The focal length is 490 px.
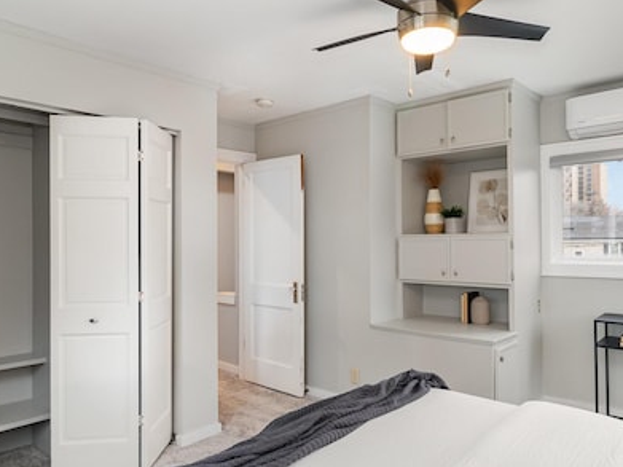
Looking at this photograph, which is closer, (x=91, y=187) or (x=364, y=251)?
(x=91, y=187)

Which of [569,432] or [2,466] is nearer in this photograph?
[569,432]

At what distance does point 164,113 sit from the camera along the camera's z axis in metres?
3.28

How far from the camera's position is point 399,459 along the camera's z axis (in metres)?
1.61

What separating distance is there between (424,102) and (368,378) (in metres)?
2.24

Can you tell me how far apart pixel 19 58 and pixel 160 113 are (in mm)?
821

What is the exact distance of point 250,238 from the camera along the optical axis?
4603mm

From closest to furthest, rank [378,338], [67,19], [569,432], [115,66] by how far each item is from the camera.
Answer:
[569,432] → [67,19] → [115,66] → [378,338]

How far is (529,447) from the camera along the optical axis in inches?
63.7

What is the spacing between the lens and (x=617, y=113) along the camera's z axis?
10.9ft

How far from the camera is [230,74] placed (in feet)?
11.0

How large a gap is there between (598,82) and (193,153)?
9.52 feet

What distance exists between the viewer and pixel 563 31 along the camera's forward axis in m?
2.67

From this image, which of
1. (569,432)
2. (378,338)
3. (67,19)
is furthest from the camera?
(378,338)

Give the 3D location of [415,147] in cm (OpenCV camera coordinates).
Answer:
(83, -69, 395)

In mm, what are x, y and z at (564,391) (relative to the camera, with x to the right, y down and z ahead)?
(1980, 1233, 3748)

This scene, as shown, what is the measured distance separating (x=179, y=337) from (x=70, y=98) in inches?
63.6

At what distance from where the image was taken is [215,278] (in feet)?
11.8

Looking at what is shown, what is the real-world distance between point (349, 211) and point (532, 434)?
2512 millimetres

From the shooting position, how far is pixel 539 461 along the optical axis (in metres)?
1.51

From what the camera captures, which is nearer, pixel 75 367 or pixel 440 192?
pixel 75 367

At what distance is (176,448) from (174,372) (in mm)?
494

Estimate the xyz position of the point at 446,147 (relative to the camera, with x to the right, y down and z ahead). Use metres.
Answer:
(1.04, -0.66, 3.76)
